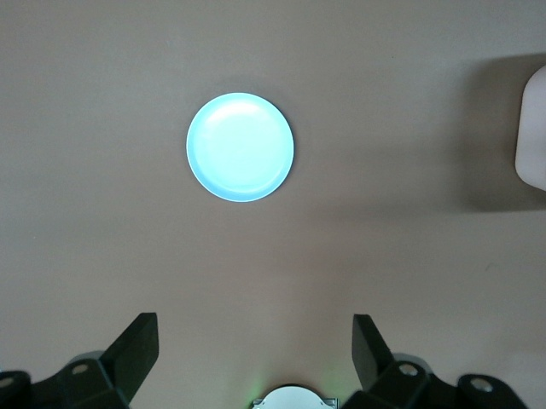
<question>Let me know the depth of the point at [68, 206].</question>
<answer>62.8 centimeters</answer>
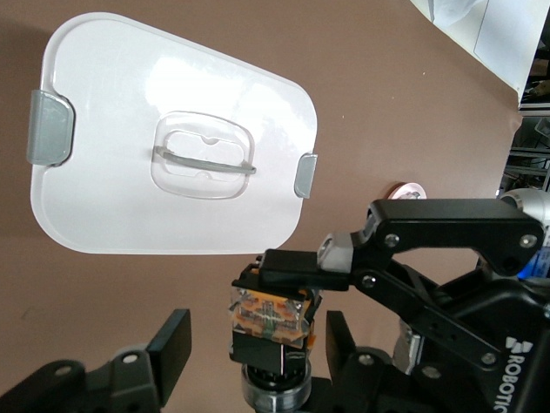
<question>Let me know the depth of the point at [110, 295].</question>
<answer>51.5 centimeters</answer>
